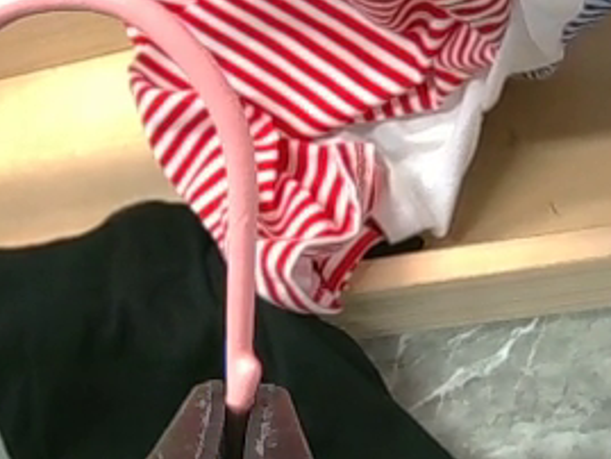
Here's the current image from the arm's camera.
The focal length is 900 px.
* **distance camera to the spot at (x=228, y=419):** 0.125m
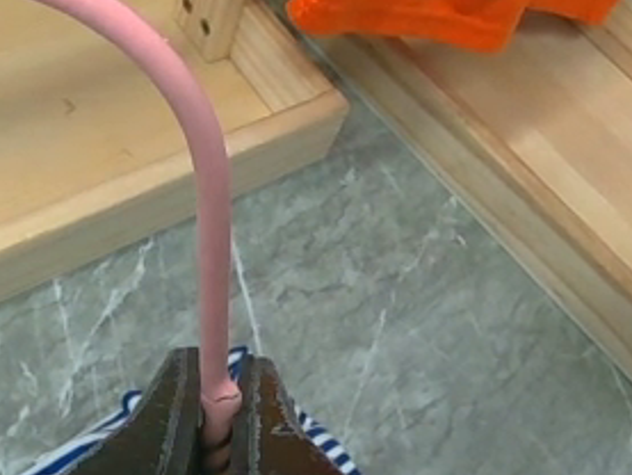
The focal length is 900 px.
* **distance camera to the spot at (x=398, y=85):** 0.603m
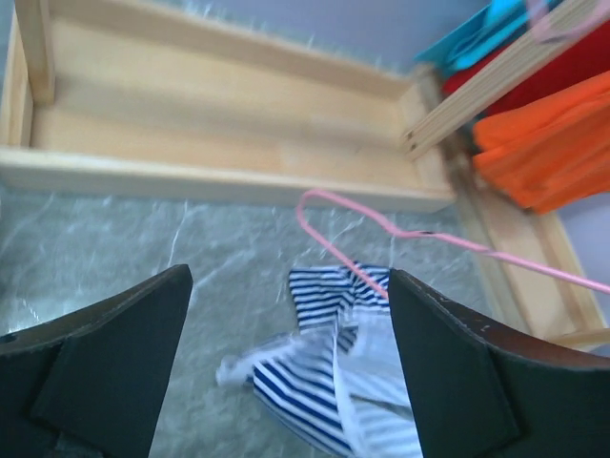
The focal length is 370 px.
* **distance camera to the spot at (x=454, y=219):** 0.646m
